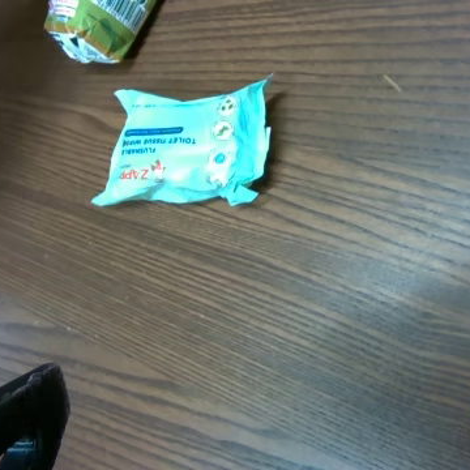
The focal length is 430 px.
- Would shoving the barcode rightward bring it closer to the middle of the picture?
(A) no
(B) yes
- (B) yes
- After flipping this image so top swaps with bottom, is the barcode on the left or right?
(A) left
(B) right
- (A) left
